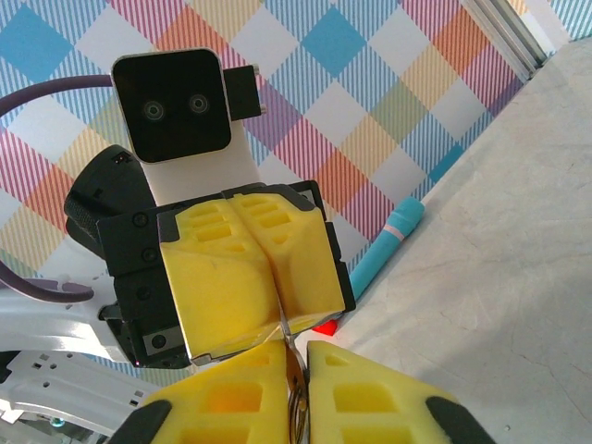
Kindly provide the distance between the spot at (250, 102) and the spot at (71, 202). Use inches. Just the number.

5.1

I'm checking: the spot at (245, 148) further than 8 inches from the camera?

No.

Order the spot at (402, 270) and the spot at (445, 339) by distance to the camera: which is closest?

spot at (445, 339)

